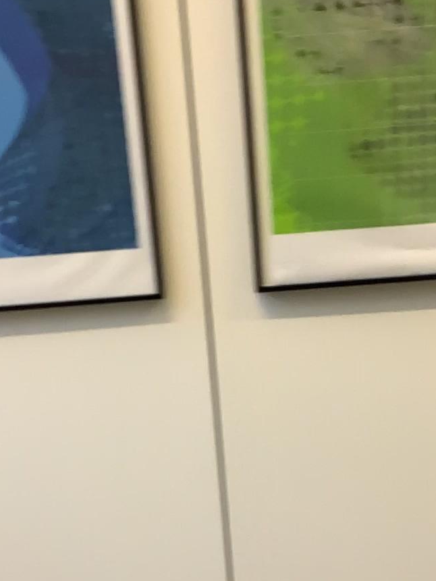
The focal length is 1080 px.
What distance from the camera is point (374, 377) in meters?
2.08

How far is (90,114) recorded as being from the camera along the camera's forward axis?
75.0 inches

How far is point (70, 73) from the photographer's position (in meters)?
1.88

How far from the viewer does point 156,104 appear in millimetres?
1912

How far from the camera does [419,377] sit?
81.7 inches

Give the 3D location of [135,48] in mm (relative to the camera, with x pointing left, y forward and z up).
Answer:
(141, 1875, 418)

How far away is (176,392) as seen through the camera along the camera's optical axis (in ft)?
6.85

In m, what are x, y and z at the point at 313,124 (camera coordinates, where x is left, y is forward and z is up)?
(-0.17, 1.91, 0.29)

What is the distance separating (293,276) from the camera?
6.56 feet

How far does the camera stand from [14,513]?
7.10 feet

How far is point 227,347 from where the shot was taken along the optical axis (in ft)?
6.76
